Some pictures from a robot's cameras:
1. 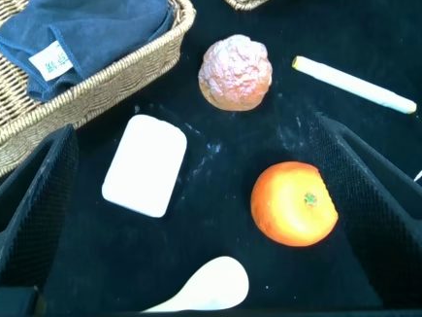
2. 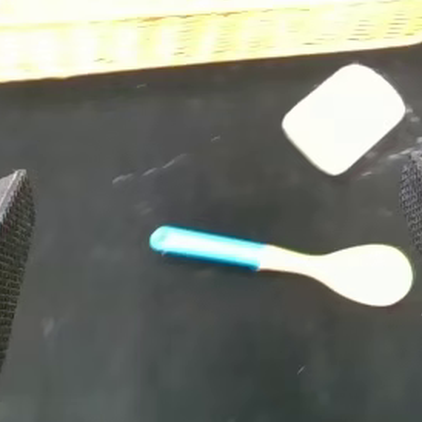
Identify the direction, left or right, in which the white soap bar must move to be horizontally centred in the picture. left
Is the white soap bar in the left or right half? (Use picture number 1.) left
